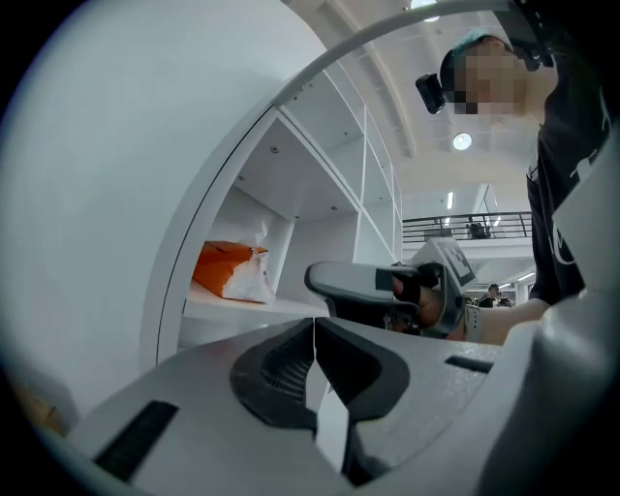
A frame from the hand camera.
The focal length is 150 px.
### How far into the scene is pixel (373, 170), counting from the camera?
~56.9 cm.

### Which is farther away in this picture, pixel (442, 255) or pixel (250, 218)?
Pixel (250, 218).

### What's the distance from my viewpoint to pixel (268, 167)?
~25.2 cm.

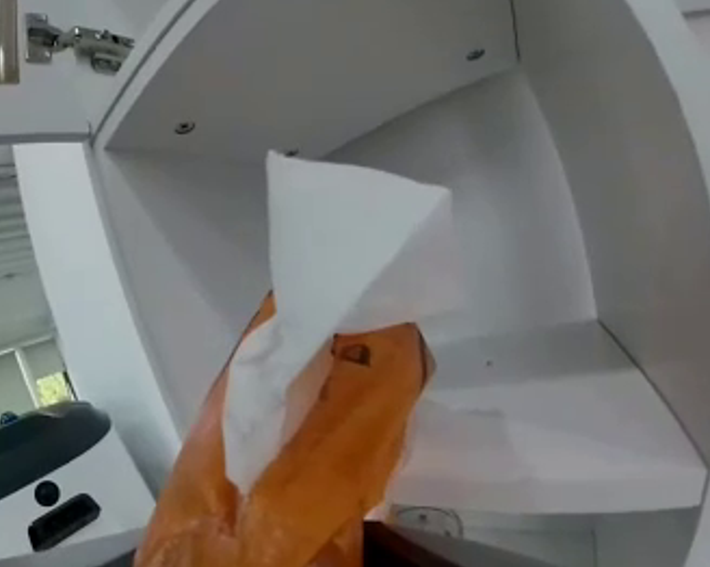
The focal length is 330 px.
### How far into the scene is pixel (310, 468), counting from the camera?
~6.7 cm.

### Which is farther away in this picture, pixel (29, 453) or pixel (574, 262)?
Pixel (29, 453).

### What's the distance from my viewpoint to pixel (479, 526)?
~31.6 cm.

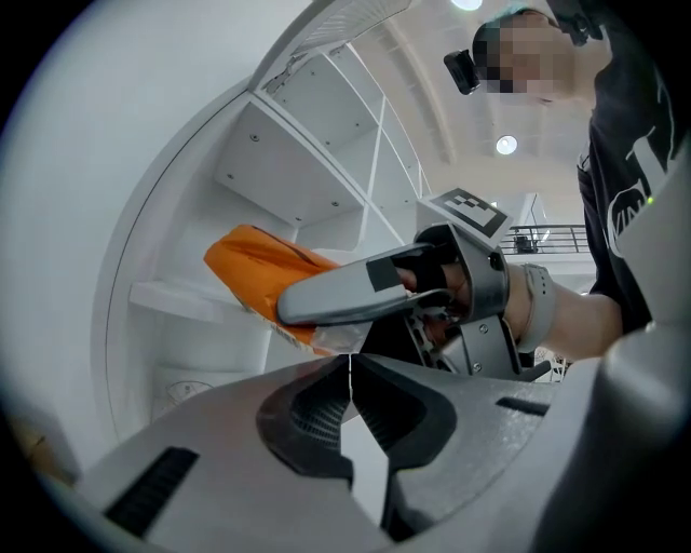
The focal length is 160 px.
### How far into the scene is pixel (431, 312), counting from the camera?
~12.1 cm.

### Which is farther away in this picture, pixel (206, 352) or pixel (284, 266)?
Pixel (206, 352).

### What's the distance from my viewpoint to pixel (348, 278)?
~10.9 cm.

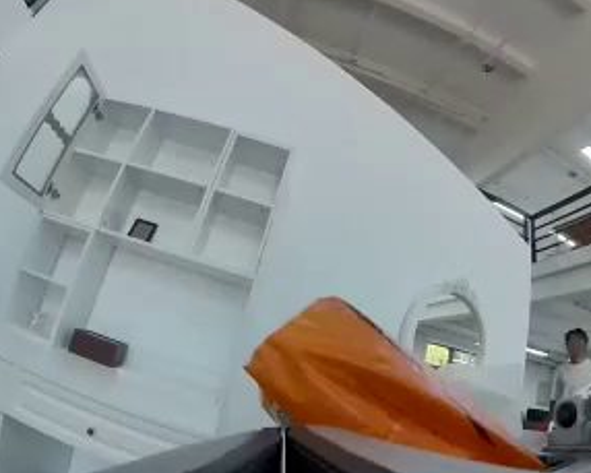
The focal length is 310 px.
### How far into the scene is pixel (164, 1), counting from the camera?
~189.0 cm.

### Which is farther away in this picture, pixel (160, 129) or pixel (5, 306)?
Pixel (160, 129).

### What's the distance from my viewpoint to pixel (48, 213)?
~110.8 cm.

